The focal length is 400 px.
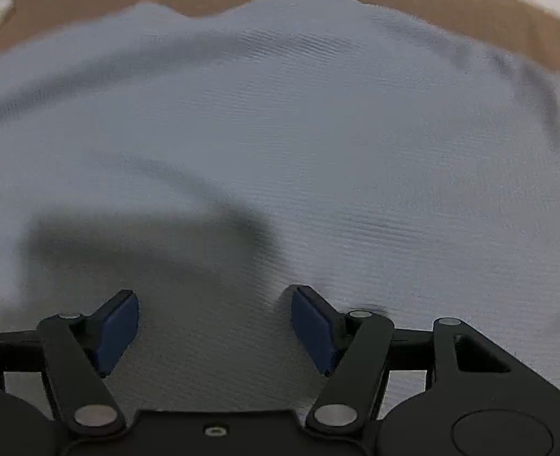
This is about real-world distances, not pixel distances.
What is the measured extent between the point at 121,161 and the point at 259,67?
10.2 centimetres

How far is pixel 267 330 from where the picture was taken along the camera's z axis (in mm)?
144

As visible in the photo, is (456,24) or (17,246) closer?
(17,246)

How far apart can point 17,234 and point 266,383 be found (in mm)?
141

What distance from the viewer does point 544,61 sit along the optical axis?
0.799 feet

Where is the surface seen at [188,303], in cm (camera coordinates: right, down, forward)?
(-3.4, 2.9, 15.1)

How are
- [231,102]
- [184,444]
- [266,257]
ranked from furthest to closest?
[231,102] > [266,257] > [184,444]

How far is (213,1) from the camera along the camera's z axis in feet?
0.99

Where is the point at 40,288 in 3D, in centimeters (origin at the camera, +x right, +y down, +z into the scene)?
(-10.4, 2.8, 15.5)

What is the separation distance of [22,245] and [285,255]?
12.6 cm

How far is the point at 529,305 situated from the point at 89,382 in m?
0.16

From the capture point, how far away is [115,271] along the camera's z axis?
0.523ft

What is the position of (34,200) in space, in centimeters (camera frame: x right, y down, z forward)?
(-12.7, -1.3, 18.3)

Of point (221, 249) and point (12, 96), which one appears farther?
point (12, 96)

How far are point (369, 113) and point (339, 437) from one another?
0.587 ft

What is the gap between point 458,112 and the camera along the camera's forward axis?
0.20 metres

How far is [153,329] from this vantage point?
5.71 inches

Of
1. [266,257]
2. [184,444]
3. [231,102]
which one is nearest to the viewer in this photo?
[184,444]

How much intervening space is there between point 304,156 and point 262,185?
0.086ft

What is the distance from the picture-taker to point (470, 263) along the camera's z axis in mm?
154

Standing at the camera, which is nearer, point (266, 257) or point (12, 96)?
point (266, 257)

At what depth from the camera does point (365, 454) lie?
5.3 cm

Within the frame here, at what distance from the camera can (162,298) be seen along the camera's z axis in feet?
0.50
